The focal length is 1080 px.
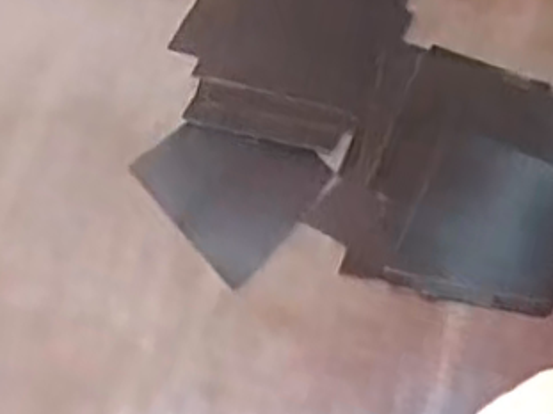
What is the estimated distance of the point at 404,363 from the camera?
1.910 feet

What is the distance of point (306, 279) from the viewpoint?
602mm

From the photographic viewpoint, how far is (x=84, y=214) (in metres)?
0.63

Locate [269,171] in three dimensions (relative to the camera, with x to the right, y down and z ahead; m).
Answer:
(-0.004, -0.021, 0.632)

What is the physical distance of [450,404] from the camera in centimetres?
57.2

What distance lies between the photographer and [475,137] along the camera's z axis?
633 mm

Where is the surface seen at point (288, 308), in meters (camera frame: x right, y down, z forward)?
(0.007, 0.056, 0.598)

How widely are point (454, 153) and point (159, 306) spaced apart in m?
0.19

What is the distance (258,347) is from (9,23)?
0.858ft

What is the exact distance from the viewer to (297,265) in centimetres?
60.6

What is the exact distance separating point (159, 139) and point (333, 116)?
0.10 metres

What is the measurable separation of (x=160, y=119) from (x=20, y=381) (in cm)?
17.2

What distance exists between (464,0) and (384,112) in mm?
94

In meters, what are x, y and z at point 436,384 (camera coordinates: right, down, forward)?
(0.086, 0.095, 0.577)

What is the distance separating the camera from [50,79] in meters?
0.67

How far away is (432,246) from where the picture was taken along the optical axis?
60.8 cm

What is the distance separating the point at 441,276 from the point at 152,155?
18.2cm

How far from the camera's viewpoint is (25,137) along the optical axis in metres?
0.65
